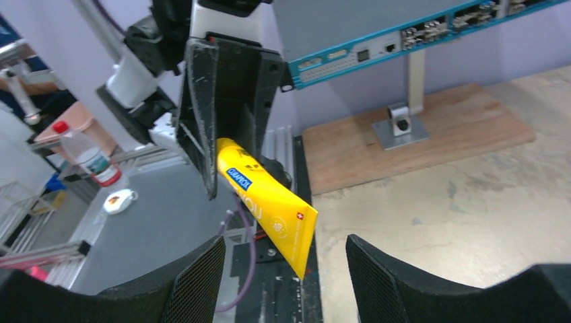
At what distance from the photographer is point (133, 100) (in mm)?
482

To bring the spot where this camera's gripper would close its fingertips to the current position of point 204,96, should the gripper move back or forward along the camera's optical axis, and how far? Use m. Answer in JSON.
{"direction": "forward", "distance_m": 0.082}

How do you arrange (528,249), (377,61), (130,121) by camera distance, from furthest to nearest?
(130,121)
(528,249)
(377,61)

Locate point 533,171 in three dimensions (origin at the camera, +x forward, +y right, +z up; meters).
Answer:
(0.506, 0.426, -0.012)

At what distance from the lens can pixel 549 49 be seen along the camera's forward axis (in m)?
0.666

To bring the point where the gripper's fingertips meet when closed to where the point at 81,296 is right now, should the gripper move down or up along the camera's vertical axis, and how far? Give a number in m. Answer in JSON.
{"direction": "up", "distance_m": 0.016}

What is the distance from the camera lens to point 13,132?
2331 millimetres

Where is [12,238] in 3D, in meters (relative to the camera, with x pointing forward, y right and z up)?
(2.185, -2.103, -0.555)

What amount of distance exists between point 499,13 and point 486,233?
0.315 metres

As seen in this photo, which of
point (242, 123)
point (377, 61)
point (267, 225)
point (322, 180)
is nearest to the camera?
point (267, 225)

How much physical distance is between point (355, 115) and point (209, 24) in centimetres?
57.7

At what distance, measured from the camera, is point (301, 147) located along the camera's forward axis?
748 mm

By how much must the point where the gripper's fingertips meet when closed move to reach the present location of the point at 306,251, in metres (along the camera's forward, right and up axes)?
(0.010, 0.011, -0.010)

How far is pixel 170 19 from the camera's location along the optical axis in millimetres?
287

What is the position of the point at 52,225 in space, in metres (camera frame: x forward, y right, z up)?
(2.250, -1.860, -0.472)

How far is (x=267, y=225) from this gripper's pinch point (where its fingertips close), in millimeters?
32

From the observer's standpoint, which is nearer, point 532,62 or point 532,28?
point 532,28

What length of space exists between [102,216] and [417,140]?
2.609 ft

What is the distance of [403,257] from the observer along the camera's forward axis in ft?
1.534

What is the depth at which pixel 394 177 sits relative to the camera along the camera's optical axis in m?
0.588

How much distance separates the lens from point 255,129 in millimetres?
252

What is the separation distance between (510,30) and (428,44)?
0.421 m

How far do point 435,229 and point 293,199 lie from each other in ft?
1.342

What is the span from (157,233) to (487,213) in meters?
0.656

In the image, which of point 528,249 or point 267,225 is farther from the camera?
point 528,249

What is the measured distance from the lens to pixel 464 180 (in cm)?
53.6
